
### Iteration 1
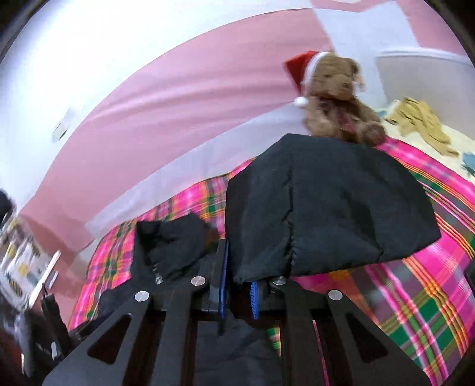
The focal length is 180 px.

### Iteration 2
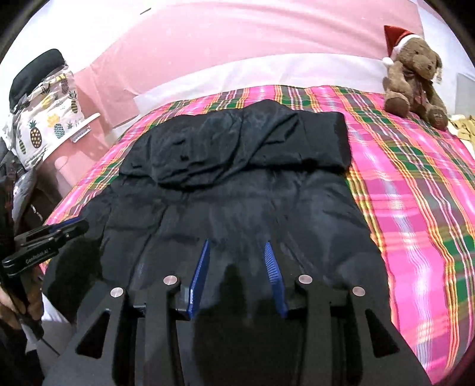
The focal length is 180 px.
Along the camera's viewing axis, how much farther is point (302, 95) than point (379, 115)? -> 18.1 cm.
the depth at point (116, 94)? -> 88.7 cm.
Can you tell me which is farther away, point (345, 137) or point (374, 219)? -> Point (345, 137).
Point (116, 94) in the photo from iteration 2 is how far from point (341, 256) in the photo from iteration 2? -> 139.4 cm.
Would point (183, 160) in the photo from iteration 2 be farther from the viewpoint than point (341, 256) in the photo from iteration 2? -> Yes.
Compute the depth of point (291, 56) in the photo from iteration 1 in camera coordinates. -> 58.2 cm.
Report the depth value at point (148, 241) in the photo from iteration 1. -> 54.1 cm.
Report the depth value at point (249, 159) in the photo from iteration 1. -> 80.4 cm.
